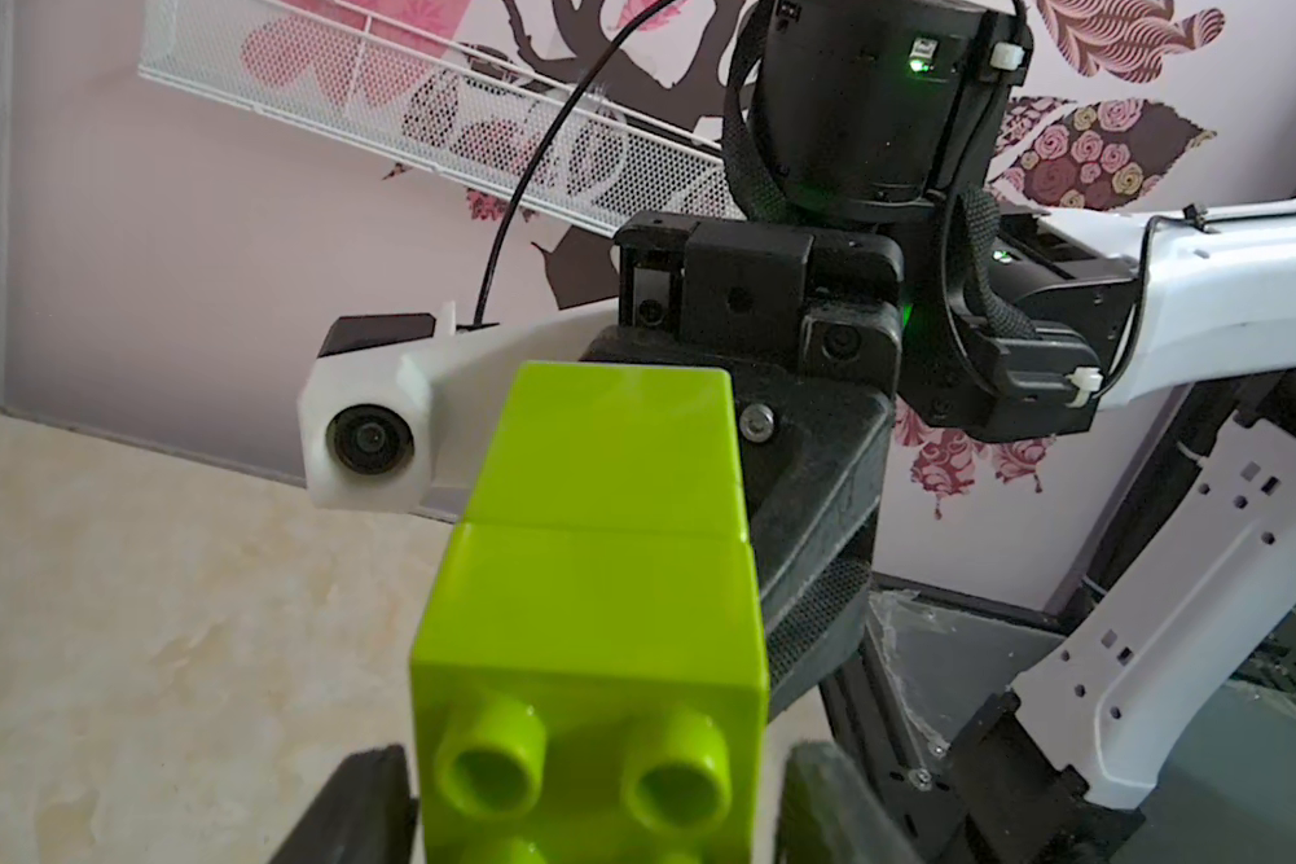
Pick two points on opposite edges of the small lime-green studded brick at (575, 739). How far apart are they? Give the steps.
True size ≈ 3.0 cm
Opposite edges: (416, 739), (760, 739)
Apparent size = 760 - 416 = 344 px
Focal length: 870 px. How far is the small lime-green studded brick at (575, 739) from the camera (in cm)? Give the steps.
Distance = focal length * true size / apparent size = 870 * 3.0 / 344 = 7.6 cm
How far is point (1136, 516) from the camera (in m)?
0.802
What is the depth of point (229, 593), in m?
0.607
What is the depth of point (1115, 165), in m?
0.703
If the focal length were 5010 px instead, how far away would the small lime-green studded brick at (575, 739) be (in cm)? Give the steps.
Distance = focal length * true size / apparent size = 5010 * 3.0 / 344 = 43.7 cm
